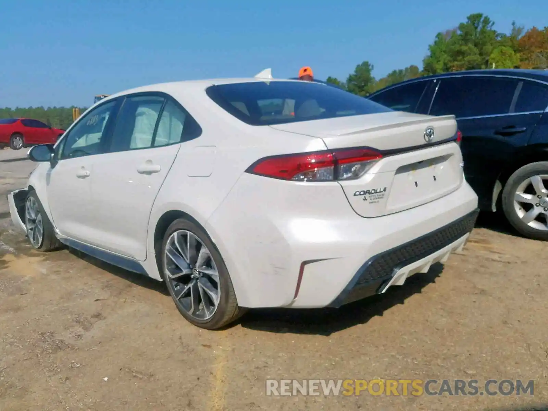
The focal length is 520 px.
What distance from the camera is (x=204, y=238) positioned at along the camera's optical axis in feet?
10.1

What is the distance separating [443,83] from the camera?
17.9ft

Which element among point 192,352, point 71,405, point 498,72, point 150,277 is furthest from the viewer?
point 498,72

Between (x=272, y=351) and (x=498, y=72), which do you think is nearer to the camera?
(x=272, y=351)

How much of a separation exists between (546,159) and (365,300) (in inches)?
90.9

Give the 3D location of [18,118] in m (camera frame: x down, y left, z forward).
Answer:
(-4.12, 12.07, 24.73)

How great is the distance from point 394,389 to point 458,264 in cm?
198

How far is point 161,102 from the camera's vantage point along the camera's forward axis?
3650mm

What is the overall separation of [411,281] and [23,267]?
353cm

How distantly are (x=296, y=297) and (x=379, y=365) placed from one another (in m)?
0.58

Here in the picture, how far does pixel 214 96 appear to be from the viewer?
3.35 meters

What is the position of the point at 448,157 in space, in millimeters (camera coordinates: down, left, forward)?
(-307, -1112, 3342)

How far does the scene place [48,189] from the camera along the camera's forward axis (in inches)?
192

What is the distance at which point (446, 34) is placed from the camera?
78938mm

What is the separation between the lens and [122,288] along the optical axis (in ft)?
13.8

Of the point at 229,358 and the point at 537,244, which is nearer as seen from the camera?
the point at 229,358

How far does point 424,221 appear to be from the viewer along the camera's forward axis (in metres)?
2.96

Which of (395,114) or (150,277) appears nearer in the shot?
(395,114)

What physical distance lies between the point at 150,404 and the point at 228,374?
0.44 m

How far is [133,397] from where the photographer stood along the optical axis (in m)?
2.65

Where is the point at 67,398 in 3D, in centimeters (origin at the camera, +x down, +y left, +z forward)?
(98, 105, 267)

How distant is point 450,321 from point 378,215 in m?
0.99

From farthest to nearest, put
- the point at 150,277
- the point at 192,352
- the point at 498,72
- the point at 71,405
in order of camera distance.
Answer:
the point at 498,72 > the point at 150,277 > the point at 192,352 > the point at 71,405
